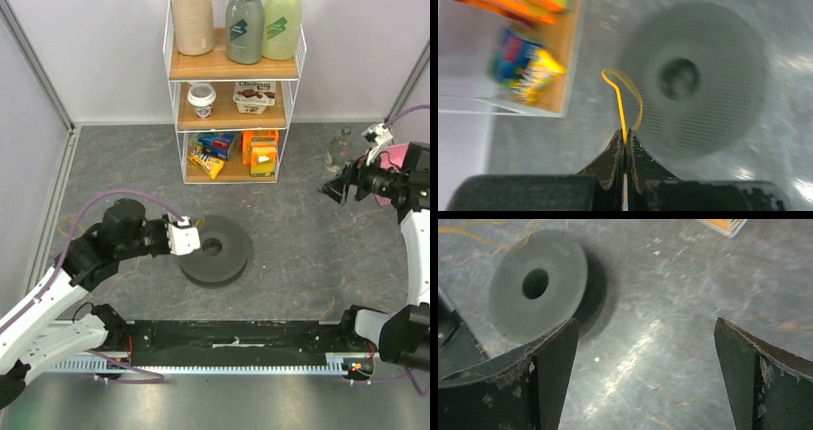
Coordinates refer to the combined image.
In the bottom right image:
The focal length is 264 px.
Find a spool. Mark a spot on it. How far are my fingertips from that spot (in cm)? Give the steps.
Where the fingertips would meet: at (645, 326), depth ≈ 14.9 cm
Spool: at (537, 293), depth ≈ 46.4 cm
Ahead = object depth - fingertip depth = 46.4 - 14.9 = 31.5 cm
Right of the fingertips ≈ -19.4 cm
Down from the fingertips ≈ -2.0 cm
Straight-line distance = √(ahead² + right² + down²) = √(31.5² + (-19.4)² + (-2.0)²) = 37.0 cm
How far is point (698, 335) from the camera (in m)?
0.388
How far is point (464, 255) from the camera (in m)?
0.622
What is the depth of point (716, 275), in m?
0.406
